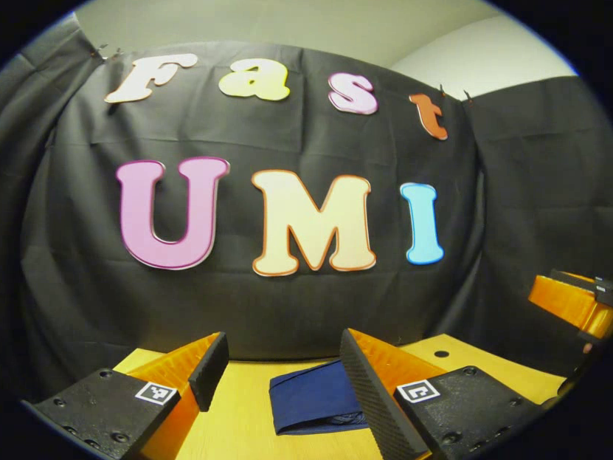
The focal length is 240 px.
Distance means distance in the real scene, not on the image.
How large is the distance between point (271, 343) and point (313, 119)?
0.534 metres

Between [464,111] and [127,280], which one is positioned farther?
[464,111]

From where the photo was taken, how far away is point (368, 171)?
47.6 cm

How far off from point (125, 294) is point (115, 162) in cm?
29.4

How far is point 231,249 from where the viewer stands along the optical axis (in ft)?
1.331

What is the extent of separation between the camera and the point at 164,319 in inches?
14.59

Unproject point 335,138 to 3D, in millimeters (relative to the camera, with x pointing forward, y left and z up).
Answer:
(453, -63, 214)

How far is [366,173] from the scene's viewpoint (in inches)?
18.69

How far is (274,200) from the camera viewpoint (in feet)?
1.384

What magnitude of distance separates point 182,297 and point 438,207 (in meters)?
0.632

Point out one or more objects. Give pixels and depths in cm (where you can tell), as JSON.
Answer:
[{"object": "dark blue jeans", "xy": [316, 404]}, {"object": "wooden table", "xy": [241, 444]}, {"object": "black cloth wall", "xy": [285, 259], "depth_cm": 43.2}]

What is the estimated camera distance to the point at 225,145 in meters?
0.384

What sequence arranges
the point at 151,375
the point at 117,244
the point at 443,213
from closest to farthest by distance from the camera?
the point at 151,375 < the point at 117,244 < the point at 443,213

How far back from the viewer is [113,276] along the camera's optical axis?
13.23 inches

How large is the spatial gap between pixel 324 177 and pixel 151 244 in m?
0.357

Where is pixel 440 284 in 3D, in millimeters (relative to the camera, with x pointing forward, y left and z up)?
(567, -375, -168)

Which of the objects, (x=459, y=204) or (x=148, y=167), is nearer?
(x=148, y=167)

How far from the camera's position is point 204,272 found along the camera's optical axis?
39.2 centimetres
